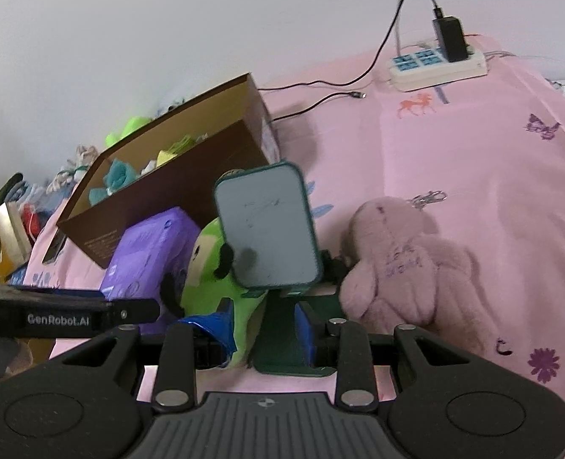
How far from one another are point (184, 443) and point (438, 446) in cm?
4.4

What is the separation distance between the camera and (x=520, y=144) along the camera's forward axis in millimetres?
267

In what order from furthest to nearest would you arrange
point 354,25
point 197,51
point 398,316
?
1. point 197,51
2. point 354,25
3. point 398,316

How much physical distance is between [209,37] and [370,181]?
0.526m

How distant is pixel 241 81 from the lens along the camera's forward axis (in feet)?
1.484

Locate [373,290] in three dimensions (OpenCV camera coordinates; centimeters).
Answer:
(6.0, 4.0, 20.0)

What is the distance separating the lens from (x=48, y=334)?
0.126 metres

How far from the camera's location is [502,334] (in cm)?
17.0

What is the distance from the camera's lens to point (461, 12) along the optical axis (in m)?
0.470

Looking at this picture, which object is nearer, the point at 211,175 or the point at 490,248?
the point at 490,248

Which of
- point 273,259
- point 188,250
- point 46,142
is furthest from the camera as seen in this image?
point 46,142

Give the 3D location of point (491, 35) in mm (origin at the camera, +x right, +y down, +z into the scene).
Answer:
(469, -425, 484)

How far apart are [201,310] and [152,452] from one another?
19.1 cm

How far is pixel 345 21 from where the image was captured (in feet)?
1.785

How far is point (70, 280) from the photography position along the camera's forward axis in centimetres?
49.7

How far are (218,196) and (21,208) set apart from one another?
36.69 inches

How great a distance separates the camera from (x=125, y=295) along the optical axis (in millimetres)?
267

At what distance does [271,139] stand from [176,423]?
390 mm

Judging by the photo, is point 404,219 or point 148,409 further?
point 404,219

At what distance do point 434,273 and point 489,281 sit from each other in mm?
61

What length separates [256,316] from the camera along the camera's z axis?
0.264m

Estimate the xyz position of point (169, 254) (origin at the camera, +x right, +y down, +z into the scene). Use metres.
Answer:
(-0.112, 0.025, 0.300)

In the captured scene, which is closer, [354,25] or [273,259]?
[273,259]
